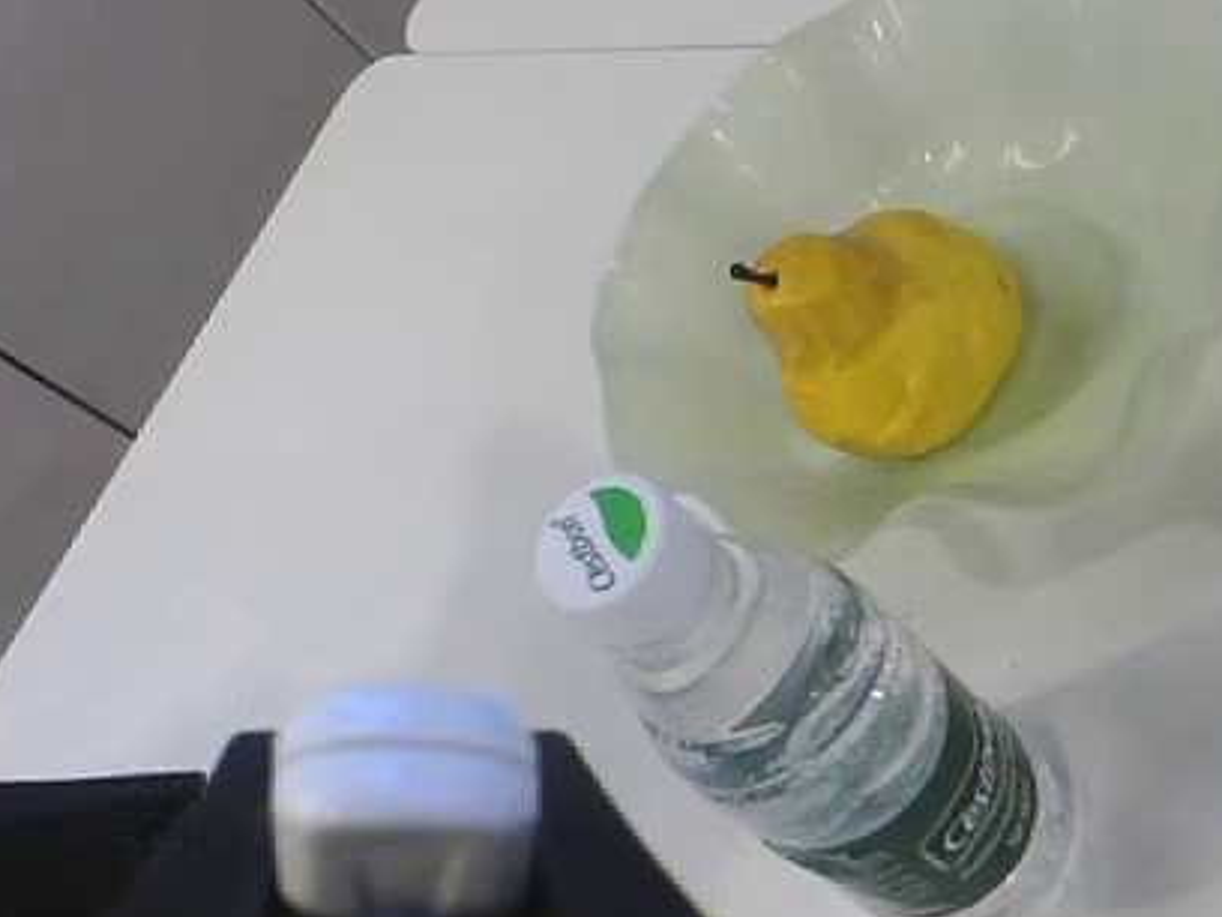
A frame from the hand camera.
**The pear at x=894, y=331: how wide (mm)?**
71 mm

